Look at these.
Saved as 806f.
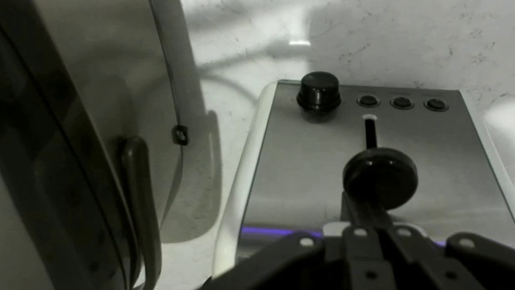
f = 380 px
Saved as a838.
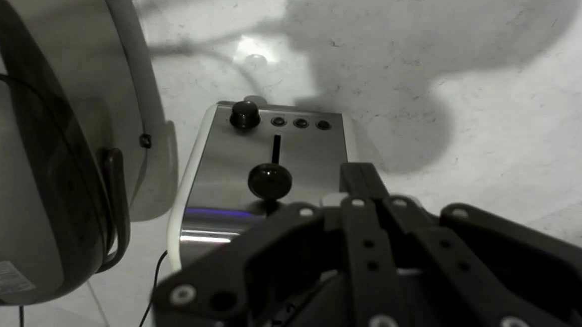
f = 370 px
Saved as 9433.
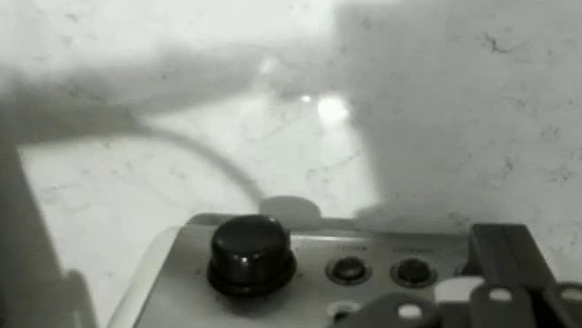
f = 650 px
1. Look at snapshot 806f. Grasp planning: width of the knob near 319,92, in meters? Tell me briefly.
The span of the knob near 319,92 from edge to edge is 0.027 m.
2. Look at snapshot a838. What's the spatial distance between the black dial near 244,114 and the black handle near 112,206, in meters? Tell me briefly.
Between the black dial near 244,114 and the black handle near 112,206, the distance is 0.141 m.
